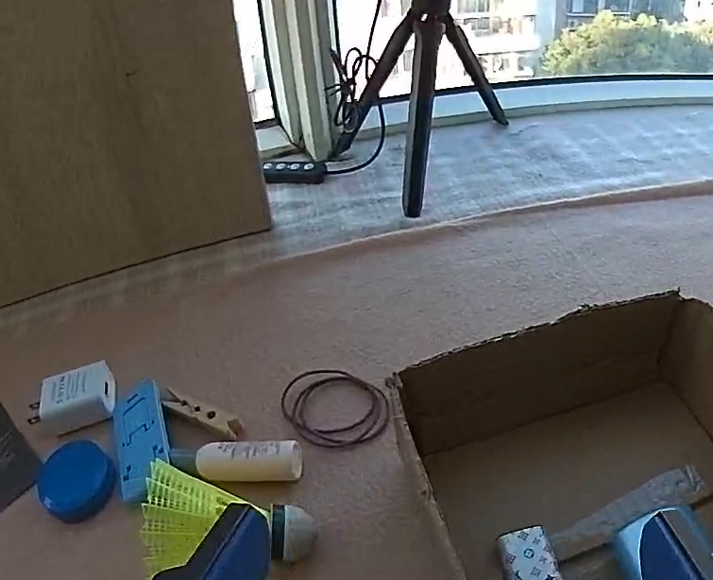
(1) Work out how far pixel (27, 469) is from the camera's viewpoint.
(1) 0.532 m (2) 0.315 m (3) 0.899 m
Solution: (2) 0.315 m
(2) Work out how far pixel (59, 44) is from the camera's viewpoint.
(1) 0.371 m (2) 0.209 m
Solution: (1) 0.371 m
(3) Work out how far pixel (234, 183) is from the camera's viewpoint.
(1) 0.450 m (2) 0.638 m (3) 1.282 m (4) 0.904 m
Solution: (1) 0.450 m
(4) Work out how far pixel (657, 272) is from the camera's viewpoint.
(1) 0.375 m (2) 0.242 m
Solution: (1) 0.375 m
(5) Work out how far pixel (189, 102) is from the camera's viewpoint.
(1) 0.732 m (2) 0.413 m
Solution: (2) 0.413 m
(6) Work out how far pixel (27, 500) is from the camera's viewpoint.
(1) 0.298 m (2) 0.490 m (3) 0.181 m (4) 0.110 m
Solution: (1) 0.298 m
